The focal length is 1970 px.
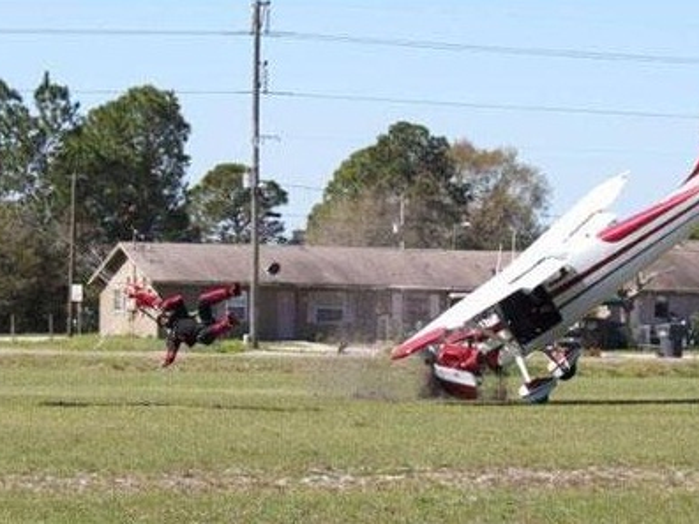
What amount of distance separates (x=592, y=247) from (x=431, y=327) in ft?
13.6

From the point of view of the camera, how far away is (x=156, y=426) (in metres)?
29.4

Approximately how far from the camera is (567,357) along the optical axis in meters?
43.0

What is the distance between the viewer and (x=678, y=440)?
28763mm

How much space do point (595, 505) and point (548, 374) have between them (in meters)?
23.9

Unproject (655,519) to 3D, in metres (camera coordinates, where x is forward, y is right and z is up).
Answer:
(18.43, 2.85, -2.40)

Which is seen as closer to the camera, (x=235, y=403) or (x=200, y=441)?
(x=200, y=441)

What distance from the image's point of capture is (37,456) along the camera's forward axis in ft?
77.0

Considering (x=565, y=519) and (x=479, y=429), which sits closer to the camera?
(x=565, y=519)

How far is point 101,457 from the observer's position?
77.2 feet

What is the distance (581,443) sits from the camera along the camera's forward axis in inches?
1093

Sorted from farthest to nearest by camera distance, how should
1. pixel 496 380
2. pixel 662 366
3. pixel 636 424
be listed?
pixel 662 366 > pixel 496 380 > pixel 636 424

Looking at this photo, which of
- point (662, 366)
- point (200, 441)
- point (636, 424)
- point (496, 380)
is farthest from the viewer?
point (662, 366)

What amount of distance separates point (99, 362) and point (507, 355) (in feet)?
61.0

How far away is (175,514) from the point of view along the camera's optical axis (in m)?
17.8

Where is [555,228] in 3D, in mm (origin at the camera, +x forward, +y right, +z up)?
(43324, 4506, 735)

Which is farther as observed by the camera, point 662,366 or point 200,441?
point 662,366

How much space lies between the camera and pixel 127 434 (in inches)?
1080

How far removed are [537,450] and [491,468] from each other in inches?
114

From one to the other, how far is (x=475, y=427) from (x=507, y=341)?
36.6 feet

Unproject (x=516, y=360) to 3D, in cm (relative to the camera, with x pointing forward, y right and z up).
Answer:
(4214, 356, -211)

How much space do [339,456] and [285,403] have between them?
13412 millimetres

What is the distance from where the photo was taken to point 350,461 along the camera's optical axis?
2378 cm
